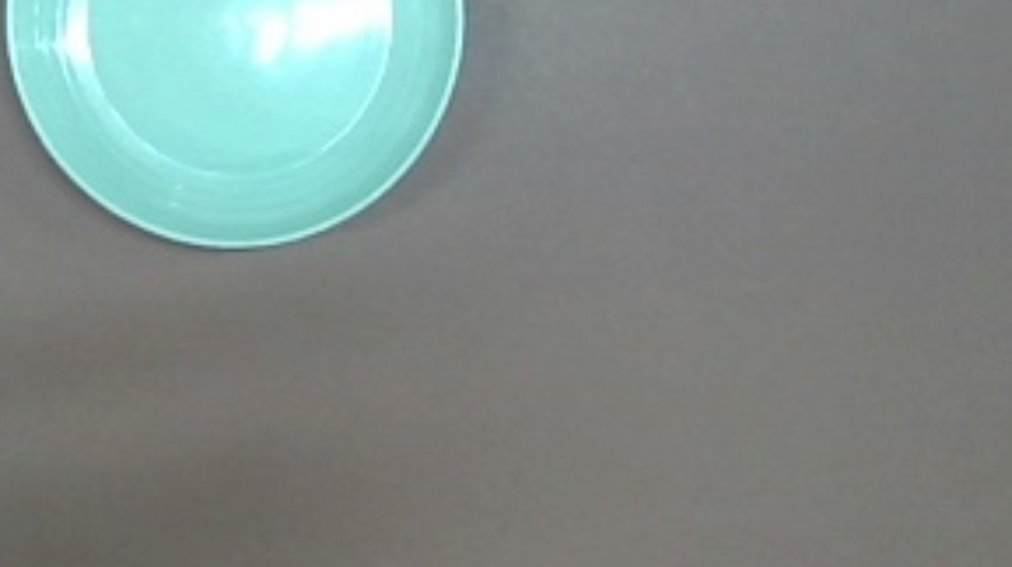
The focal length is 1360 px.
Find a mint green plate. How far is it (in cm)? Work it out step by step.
Position in the image: (236, 26)
Edges: (8, 19), (460, 19)
Apparent size = 460 − 8 = 452 px
Real size ≈ 19.6 cm
Distance from the camera = focal length × real size / apparent size = 1360 × 19.6 / 452 = 59.0 cm
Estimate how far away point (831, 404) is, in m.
0.62
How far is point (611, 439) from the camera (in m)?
0.62
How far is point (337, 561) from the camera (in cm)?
61.9
